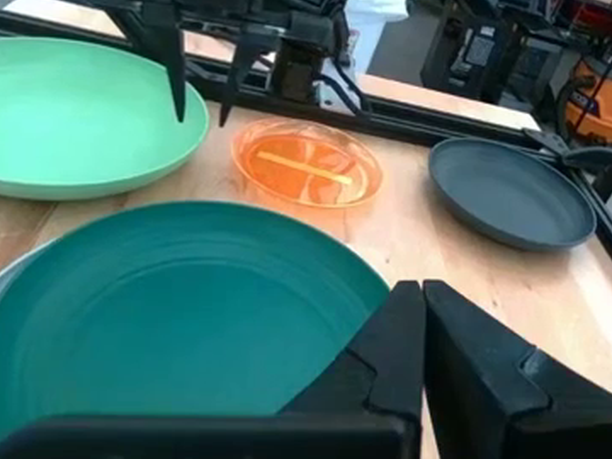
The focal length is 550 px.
The point at (589,373) sits 42.2cm from the camera.
The distance from the camera to the point at (442,439) comes out to 8.6cm.
Measured in 3D, the distance from the point at (589,373) to the point at (412,191) is 24.3cm.
The Euclidean distance from the point at (442,439) to the point at (385,182) measures 49.7cm.
